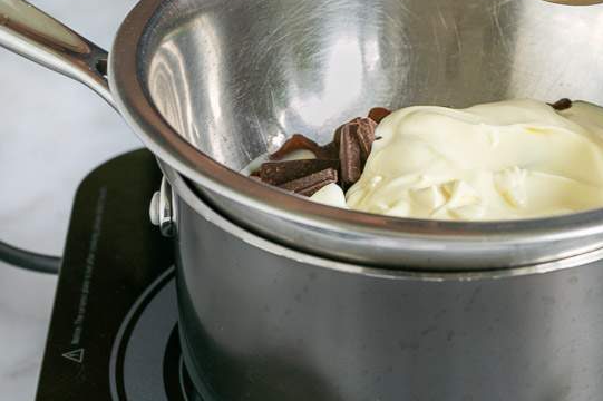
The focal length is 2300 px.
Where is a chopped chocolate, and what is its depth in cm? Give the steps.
Position in the image: (290, 169)
Opposite edges: (252, 175), (329, 163)
Apparent span = sqrt((329 - 252)**2 + (175 - 163)**2) = 78 px
Real span ~ 2.7 cm
Depth = focal length * real span / apparent span = 2300 * 2.7 / 78 = 79.6 cm
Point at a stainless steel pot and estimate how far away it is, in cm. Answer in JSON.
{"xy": [445, 358], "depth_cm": 68.6}
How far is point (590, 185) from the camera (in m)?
0.776
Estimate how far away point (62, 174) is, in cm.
89.4
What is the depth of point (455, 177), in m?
0.765
